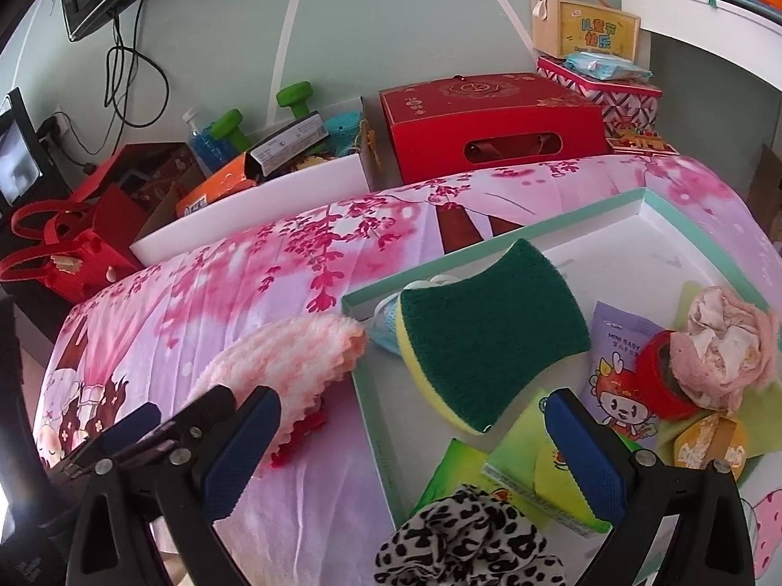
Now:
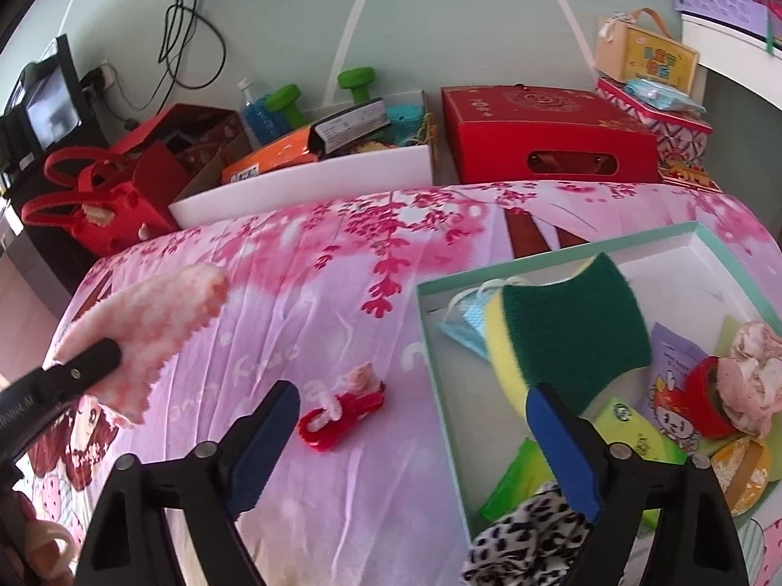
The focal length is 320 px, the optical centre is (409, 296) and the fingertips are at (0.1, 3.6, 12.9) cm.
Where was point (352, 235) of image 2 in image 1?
[291, 254]
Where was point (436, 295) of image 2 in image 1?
[364, 303]
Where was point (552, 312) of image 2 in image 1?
[463, 309]
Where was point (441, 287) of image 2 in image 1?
[368, 295]
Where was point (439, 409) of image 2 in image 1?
[364, 420]
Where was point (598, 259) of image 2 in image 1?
[516, 247]
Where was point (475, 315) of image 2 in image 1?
[392, 321]
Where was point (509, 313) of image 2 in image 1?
[407, 318]
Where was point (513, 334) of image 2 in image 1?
[413, 339]
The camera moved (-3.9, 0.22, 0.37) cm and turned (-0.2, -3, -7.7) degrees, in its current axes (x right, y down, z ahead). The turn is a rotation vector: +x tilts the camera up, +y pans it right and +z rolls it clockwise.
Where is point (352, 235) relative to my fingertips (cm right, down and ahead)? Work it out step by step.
In image 1: (291, 254)
Lens distortion: too large to triangulate
Depth ≈ 30.0 cm
Right of the camera ≈ -5.5 cm
Down from the camera ≈ -5.8 cm
Offset = (right, down, depth) - fingertips = (-5.5, -5.8, 30.0) - (0.1, 3.6, 12.9) = (-5.6, -9.4, 17.1) cm
Between the fingers? no
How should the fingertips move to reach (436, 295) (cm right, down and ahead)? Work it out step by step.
In image 1: (364, 303)
Lens distortion: small
Without the rotation = (364, 303) rotated by (0.2, 3, 7.7) degrees = (380, 297)
Parallax in x = 380 - 436 = -56 px
Pixels from centre = 380 - 409 = -29 px
Depth = (focal length · move right - pixels from centre · move ahead) / parallax = (320 · (-3.9) - (-29) · 0.37) / (-56) = (-1248 - (-10.73)) / (-56) = -1237.27 / (-56) = 22.1 cm
Right of the camera = (x - centre x) · depth / focal length = (436 - 409) · 22.1 / 320 = 1.9 cm
Down from the camera = (y - centre y) · depth / focal length = (295 - 296) · 22.1 / 320 = -0.1 cm
Offset = (right, down, depth) - fingertips = (1.9, -0.1, 22.1) - (0.1, 3.6, 12.9) = (1.8, -3.7, 9.2) cm
Between the fingers? no
